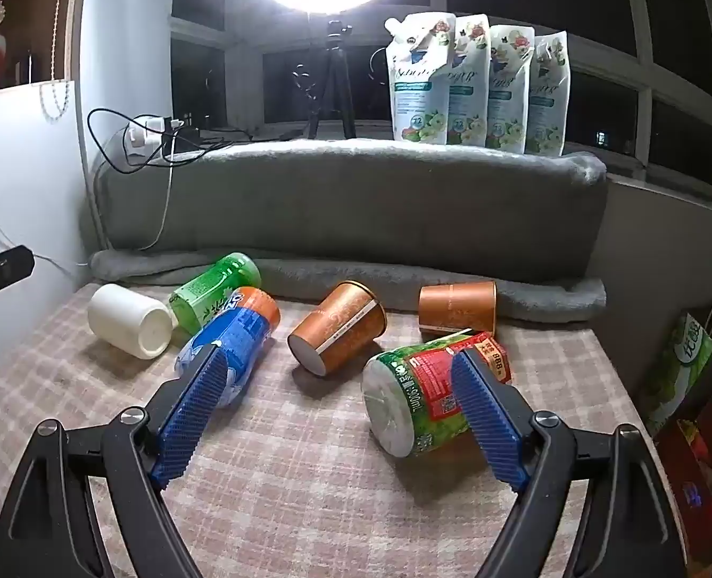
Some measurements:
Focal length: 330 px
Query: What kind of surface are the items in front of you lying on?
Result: They are lying on a pink and white checked cloth.
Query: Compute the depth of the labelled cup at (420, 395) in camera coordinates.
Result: Approximately 7.8 in.
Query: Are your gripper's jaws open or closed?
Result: Open
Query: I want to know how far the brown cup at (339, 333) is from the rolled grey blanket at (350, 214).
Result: I'd say 6.8 in.
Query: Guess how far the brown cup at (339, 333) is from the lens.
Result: Depth: 11.8 in.
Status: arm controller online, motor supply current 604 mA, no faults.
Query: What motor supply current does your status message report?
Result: 604 mA
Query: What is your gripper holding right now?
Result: Nothing
